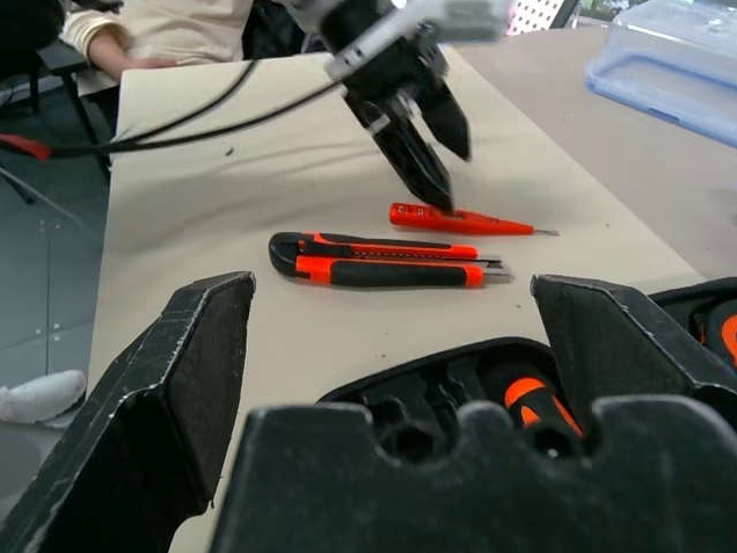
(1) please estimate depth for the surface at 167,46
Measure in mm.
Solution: 1042 millimetres
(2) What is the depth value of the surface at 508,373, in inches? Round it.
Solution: 9 inches
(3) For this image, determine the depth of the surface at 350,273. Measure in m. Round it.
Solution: 0.28 metres
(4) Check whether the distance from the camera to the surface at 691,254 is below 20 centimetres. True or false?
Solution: False
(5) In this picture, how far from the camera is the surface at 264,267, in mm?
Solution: 299 millimetres
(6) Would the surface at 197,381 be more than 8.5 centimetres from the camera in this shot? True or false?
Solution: False
